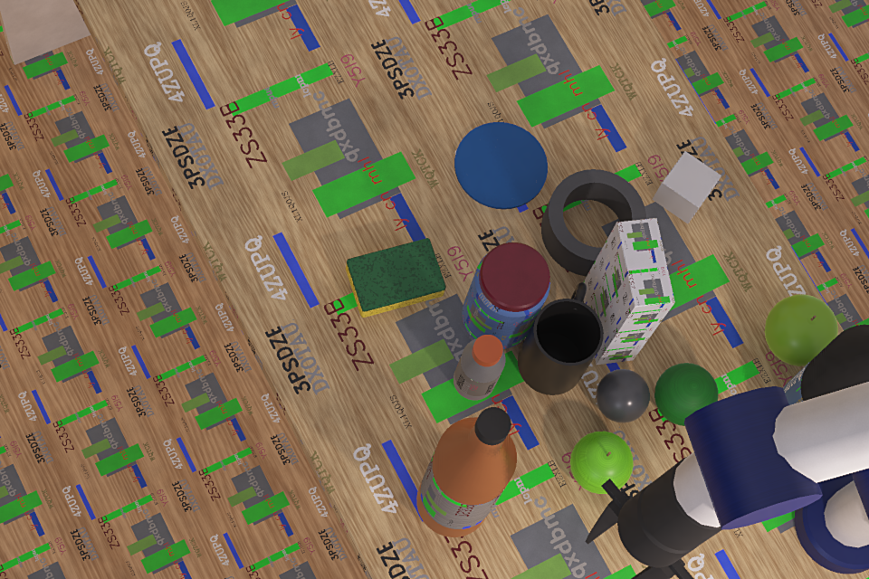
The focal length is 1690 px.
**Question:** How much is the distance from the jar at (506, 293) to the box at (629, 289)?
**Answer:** about 0.4 feet

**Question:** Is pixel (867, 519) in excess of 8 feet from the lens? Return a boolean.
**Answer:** false

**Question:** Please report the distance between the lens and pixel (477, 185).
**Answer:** about 6.1 feet

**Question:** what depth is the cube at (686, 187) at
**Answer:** about 6.0 feet

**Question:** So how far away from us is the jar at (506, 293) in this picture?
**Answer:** about 5.5 feet

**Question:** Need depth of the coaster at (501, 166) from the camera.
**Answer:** about 6.2 feet

